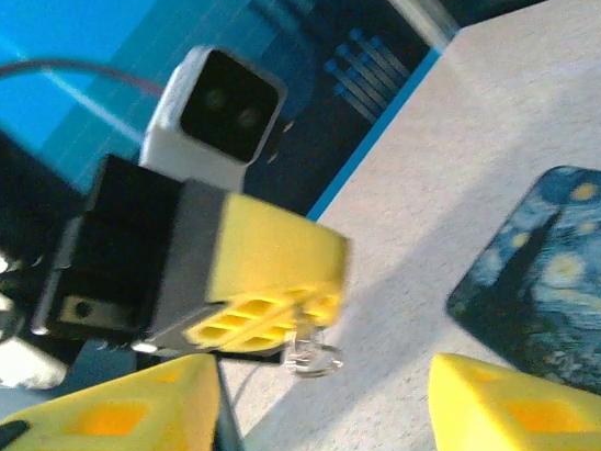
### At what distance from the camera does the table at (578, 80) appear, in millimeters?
426

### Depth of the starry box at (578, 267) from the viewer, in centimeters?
22.9

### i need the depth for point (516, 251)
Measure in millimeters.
269

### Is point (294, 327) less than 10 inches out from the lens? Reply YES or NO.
YES

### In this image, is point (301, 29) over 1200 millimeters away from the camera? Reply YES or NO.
NO

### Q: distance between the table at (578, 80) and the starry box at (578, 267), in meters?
0.295

